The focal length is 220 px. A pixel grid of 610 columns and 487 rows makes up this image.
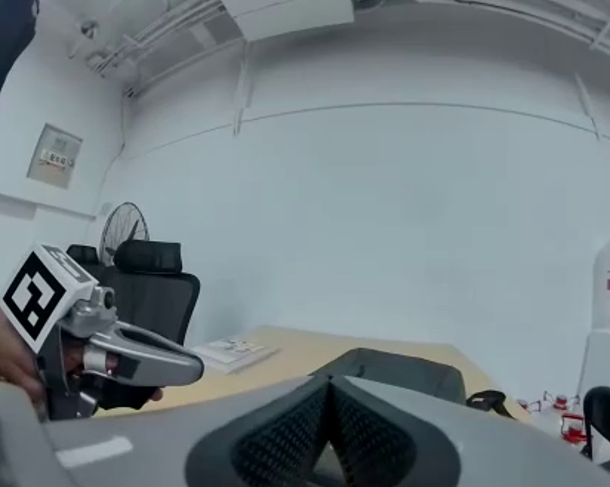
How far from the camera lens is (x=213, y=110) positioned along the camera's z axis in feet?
5.434

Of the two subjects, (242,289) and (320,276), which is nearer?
(320,276)

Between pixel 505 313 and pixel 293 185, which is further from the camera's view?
pixel 293 185

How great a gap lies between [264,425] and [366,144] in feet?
4.276

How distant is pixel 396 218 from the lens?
1.044 meters

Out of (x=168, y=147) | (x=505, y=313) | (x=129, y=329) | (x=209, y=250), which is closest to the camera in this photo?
(x=129, y=329)

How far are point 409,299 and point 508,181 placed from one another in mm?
811

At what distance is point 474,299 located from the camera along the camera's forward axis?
847mm

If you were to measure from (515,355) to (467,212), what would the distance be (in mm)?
761

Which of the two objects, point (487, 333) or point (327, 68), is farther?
point (327, 68)

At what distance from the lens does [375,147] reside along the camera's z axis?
113.8 cm

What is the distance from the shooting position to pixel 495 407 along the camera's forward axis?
0.307 m

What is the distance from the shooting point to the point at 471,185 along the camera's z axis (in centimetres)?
93.0

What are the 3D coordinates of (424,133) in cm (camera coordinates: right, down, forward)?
(62.5, -60.7, 105.3)

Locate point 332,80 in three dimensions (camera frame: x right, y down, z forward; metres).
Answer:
(0.157, -1.082, 1.316)

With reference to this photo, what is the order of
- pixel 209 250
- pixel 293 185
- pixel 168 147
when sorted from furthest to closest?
pixel 168 147, pixel 209 250, pixel 293 185

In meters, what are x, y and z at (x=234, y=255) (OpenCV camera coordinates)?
(-0.432, 0.068, 1.353)

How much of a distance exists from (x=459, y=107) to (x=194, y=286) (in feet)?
5.544

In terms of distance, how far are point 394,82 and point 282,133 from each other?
0.771m

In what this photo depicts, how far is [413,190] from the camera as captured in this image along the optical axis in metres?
1.031

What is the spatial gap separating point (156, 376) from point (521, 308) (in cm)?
131.5

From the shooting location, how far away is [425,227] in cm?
98.5

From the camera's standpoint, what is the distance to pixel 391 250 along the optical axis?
1.027m
